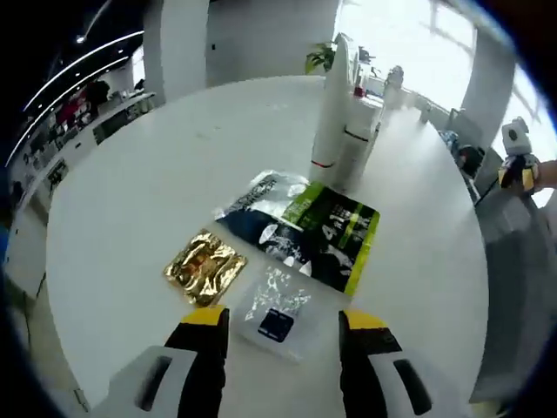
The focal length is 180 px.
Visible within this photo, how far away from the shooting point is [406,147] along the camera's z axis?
1.204 feet

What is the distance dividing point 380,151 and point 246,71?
282.0 centimetres

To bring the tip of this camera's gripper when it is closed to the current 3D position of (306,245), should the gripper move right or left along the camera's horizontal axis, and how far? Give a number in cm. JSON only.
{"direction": "right", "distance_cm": 2.2}

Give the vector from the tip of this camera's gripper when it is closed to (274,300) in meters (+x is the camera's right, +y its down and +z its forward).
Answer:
(-0.006, 0.010, 0.020)

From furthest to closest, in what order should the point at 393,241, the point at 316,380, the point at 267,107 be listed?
the point at 267,107, the point at 393,241, the point at 316,380

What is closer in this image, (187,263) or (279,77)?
(187,263)

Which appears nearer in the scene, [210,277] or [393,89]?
[210,277]

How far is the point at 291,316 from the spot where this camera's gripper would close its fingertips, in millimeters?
26

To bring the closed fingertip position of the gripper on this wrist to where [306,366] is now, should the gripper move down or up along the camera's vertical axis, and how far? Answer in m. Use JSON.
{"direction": "down", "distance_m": 0.057}

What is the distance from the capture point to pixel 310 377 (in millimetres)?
106

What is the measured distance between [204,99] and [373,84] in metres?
0.858

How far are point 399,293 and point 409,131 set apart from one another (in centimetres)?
61.7

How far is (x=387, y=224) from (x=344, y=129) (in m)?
0.123

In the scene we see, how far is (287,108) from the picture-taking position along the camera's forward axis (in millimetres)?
449

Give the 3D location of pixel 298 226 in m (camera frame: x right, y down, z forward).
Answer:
(0.013, 0.000, 0.183)

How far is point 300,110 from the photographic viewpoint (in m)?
0.445

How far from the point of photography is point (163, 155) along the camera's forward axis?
27.7cm

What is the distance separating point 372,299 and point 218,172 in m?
0.245

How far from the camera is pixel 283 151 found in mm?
283

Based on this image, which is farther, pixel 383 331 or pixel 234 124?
pixel 234 124

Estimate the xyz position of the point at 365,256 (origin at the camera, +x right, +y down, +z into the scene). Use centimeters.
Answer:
(7.8, 2.9, 16.7)

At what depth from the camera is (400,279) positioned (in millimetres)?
158

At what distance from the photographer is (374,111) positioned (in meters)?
0.138

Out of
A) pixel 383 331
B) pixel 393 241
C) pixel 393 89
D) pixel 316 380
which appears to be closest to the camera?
pixel 383 331

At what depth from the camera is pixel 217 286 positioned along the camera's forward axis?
5.73 inches

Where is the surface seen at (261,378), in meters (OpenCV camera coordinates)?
(-0.018, 0.115, 0.104)

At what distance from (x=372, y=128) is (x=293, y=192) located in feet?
0.387
